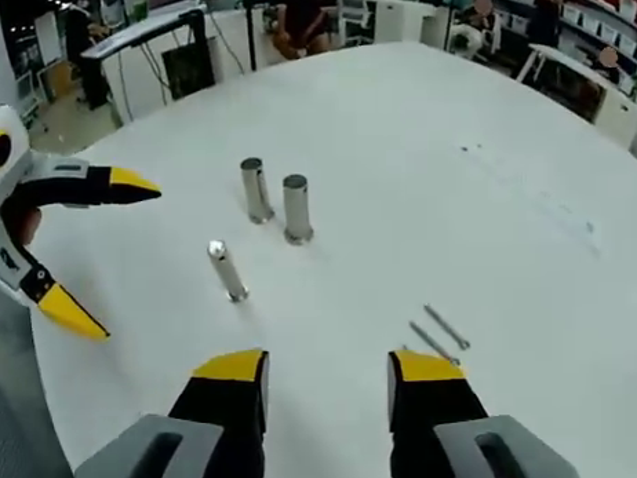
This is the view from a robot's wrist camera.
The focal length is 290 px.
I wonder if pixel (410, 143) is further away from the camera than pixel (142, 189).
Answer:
Yes
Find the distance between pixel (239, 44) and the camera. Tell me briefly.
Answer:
It's about 1647 mm away.
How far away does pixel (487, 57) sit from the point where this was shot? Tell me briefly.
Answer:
About 3137 mm from the camera.
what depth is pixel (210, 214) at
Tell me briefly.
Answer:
Around 288 mm.
